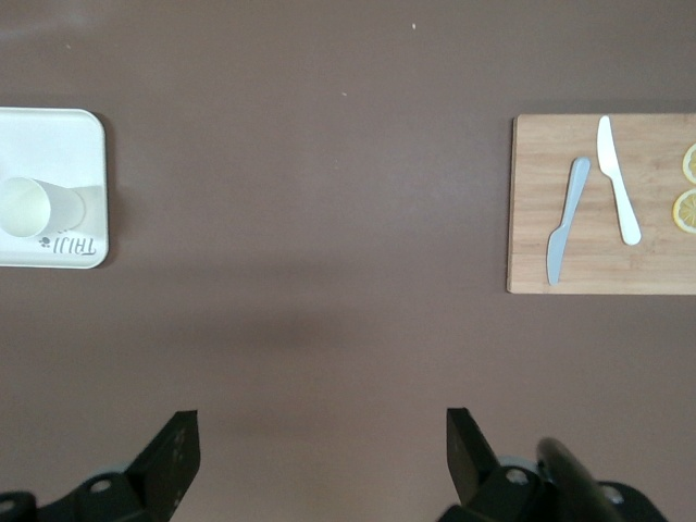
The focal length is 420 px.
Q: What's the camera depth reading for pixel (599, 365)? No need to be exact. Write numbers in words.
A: five hundred ninety-seven millimetres
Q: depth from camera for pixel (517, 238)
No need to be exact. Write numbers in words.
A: five hundred seventy millimetres
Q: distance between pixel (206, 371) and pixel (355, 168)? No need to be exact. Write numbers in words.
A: three hundred sixty-four millimetres
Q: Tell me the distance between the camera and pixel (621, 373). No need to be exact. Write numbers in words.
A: five hundred ninety-seven millimetres
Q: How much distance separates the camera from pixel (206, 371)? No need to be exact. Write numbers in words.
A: six hundred fourteen millimetres
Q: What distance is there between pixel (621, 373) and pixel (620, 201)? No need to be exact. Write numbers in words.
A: two hundred forty-five millimetres
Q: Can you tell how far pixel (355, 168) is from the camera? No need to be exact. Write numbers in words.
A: five hundred seventy-eight millimetres
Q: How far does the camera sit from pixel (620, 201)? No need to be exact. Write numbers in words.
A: five hundred sixty millimetres
